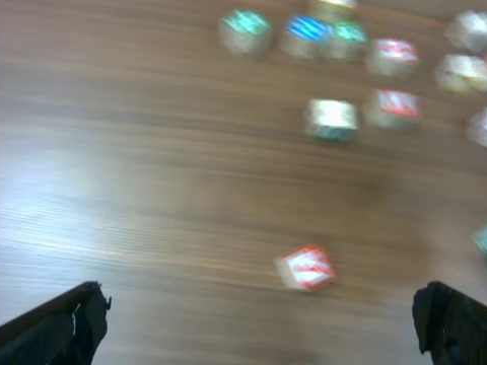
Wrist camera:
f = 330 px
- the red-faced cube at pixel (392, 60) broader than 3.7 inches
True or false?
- False
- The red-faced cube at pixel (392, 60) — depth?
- Approximately 15.5 inches
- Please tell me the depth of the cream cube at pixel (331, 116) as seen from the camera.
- Approximately 13.5 inches
